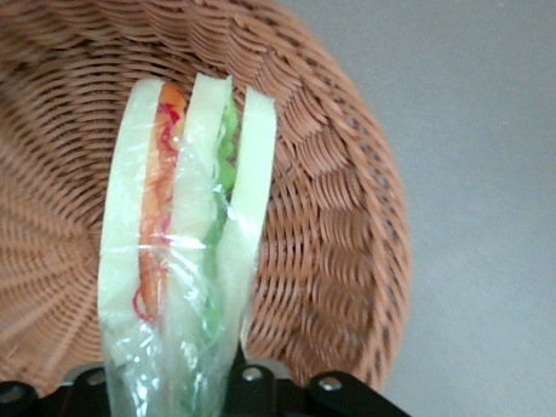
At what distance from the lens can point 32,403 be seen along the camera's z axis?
0.108 metres

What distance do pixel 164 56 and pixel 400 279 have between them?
0.516ft

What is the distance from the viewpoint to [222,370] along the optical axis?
115 millimetres

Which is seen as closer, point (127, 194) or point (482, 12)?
point (127, 194)

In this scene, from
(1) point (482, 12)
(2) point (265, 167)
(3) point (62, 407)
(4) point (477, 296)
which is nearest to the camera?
(3) point (62, 407)

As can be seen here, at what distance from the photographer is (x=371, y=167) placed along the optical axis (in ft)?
0.677

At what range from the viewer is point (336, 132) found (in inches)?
8.13

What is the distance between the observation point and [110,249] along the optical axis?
0.111 meters

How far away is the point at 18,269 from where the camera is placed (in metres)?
0.261

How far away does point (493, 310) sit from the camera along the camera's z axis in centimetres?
27.8

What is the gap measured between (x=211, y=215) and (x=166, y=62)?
14.2 cm

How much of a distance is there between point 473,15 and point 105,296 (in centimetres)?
22.2

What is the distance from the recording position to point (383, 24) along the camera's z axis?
239 millimetres

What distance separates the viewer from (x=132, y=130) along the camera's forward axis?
0.387 ft

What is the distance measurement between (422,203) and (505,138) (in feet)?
0.177

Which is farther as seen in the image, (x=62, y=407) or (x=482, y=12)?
(x=482, y=12)

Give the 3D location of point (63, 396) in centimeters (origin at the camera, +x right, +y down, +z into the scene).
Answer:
(-5.0, 4.4, 10.9)

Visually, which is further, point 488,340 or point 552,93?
point 488,340

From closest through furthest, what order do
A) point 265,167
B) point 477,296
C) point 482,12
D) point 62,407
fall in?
1. point 62,407
2. point 265,167
3. point 482,12
4. point 477,296

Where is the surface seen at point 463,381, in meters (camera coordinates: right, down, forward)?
(0.109, 0.101, 0.290)

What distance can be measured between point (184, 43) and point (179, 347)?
0.531 feet

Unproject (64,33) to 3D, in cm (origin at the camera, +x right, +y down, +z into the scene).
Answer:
(-10.5, -8.6, 21.9)
